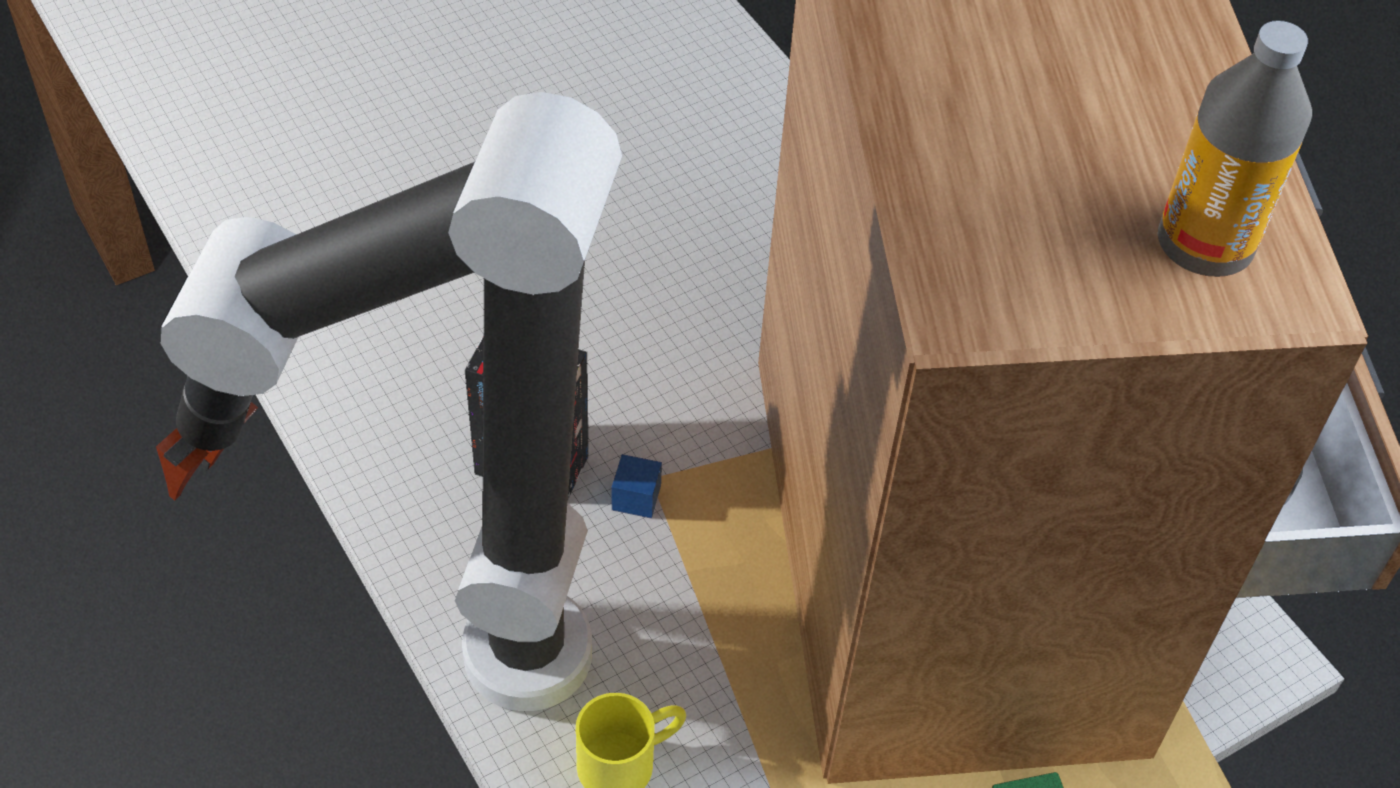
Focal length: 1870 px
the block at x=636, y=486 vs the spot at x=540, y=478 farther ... the block at x=636, y=486
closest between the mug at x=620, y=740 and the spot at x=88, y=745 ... the mug at x=620, y=740
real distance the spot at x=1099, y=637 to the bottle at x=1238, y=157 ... 1.6 ft
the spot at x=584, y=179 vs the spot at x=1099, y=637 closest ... the spot at x=584, y=179
